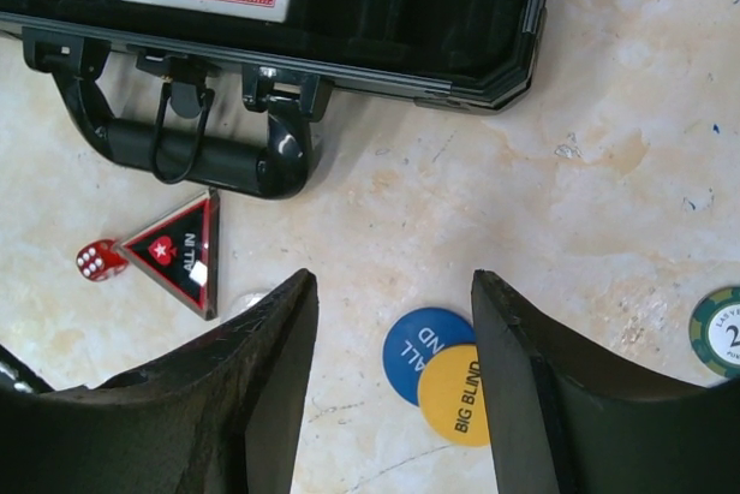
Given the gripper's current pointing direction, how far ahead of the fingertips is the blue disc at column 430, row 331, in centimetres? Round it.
4
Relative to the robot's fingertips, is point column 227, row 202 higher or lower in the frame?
higher
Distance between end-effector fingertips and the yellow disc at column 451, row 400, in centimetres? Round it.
12
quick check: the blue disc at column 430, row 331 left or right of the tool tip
right
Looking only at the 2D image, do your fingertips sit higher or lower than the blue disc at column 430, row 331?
higher
